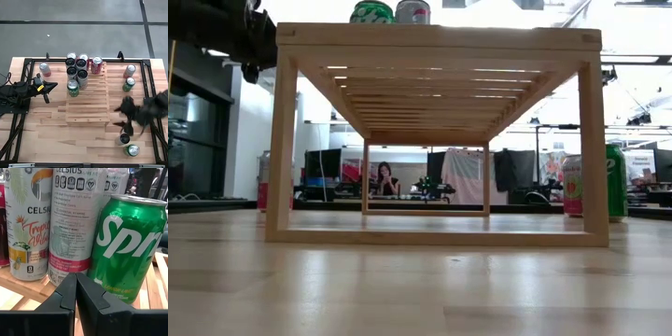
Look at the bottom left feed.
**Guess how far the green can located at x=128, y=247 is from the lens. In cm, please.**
About 15.9 cm from the camera.

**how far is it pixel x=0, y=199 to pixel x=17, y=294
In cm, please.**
~29.2 cm

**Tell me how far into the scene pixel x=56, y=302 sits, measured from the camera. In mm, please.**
Approximately 62 mm.

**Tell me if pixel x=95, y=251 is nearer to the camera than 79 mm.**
no

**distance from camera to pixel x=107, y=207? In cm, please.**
Depth: 16.4 cm.

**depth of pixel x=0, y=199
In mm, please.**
Estimated at 175 mm.

